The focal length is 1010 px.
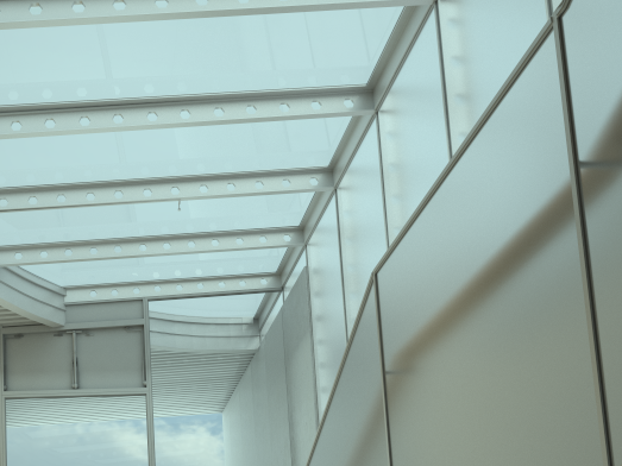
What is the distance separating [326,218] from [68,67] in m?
4.00

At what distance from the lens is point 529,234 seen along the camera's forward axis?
2453 millimetres

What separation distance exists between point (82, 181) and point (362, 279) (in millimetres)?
3098

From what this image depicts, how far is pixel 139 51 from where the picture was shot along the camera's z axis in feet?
28.4

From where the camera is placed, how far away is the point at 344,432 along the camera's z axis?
4.16 m

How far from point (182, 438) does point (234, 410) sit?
32.4 inches

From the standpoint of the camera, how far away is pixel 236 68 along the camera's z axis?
361 inches

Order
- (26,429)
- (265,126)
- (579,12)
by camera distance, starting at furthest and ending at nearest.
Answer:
(26,429) > (265,126) > (579,12)

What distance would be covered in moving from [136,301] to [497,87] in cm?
811

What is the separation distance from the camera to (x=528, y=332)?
2.42 metres

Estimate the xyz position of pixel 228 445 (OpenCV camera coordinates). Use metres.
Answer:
(-1.09, 2.84, 13.51)

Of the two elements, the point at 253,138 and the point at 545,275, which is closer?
the point at 545,275

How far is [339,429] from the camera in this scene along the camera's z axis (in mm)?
4244

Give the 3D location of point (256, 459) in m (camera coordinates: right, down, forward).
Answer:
(-0.72, 3.03, 13.50)

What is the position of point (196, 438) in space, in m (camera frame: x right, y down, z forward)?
(-1.53, 2.73, 13.45)

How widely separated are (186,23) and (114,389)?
6.46 meters

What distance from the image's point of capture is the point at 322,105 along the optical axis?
9765mm

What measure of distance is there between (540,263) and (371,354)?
1.46m

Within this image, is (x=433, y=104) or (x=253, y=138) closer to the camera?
(x=433, y=104)

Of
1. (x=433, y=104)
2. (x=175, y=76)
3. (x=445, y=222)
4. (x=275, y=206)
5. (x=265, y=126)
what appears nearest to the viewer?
(x=445, y=222)

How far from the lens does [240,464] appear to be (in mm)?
13431

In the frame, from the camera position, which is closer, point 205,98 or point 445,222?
point 445,222

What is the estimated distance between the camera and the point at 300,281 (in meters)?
13.1
